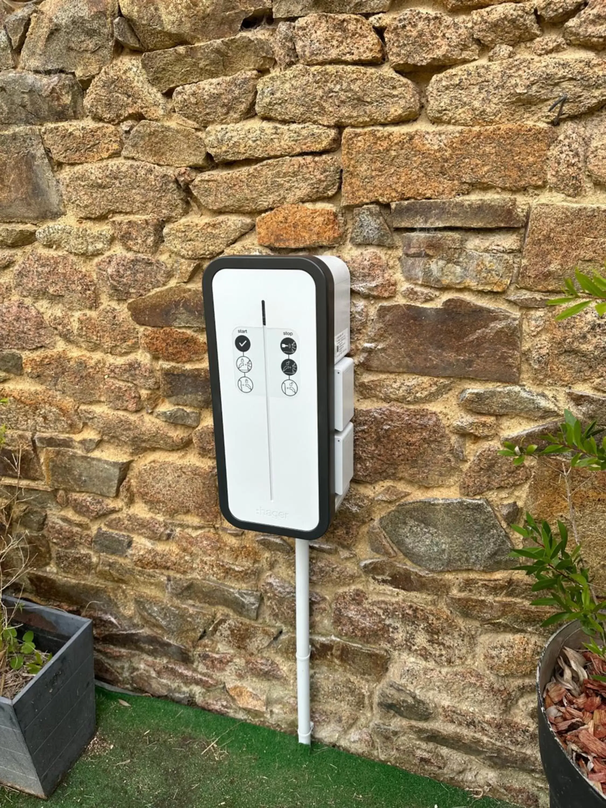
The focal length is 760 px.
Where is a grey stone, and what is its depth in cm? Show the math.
Position in the image: (337, 95)
Edges: (258, 94), (419, 100)
Size in pixels = √((419 - 258)² + (100 - 94)²) = 161 px
Actual size ≈ 46.1 cm
Depth = focal length · actual size / size in pixels = 760 · 46.1 / 161 = 217.6 cm
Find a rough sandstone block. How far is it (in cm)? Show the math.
Position in the image: (441, 162)
Edges: (344, 168), (546, 153)
Size in pixels = √((546 - 344)² + (168 - 153)²) = 203 px
Actual size ≈ 56.7 cm
Depth = focal length · actual size / size in pixels = 760 · 56.7 / 203 = 212.3 cm
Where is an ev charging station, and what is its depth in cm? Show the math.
Position in the image: (283, 405)
Edges: (271, 255), (303, 740)
Size in pixels = √((303 - 271)² + (740 - 255)²) = 486 px
Actual size ≈ 141.6 cm
Depth = focal length · actual size / size in pixels = 760 · 141.6 / 486 = 221.4 cm
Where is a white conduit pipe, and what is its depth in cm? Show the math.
Position in the image: (303, 637)
Edges: (301, 539), (305, 742)
Size in pixels = √((305 - 301)² + (742 - 539)²) = 203 px
Actual size ≈ 69.2 cm
Depth = focal length · actual size / size in pixels = 760 · 69.2 / 203 = 259.1 cm
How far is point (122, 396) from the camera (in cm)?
270.0
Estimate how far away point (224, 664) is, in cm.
288.9
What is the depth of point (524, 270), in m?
2.13
